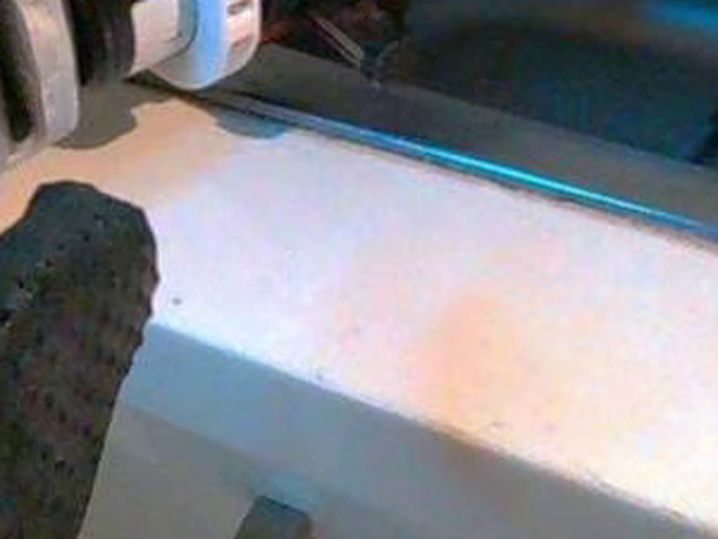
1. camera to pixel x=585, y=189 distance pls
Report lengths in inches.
8.5 inches.
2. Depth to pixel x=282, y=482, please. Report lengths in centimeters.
23.0 centimeters.
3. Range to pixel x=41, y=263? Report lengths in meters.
0.081 meters.
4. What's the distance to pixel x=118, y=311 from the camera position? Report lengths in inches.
3.7 inches.
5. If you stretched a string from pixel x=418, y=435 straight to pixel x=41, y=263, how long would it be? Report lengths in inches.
4.5 inches.
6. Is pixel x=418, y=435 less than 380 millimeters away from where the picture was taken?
Yes.
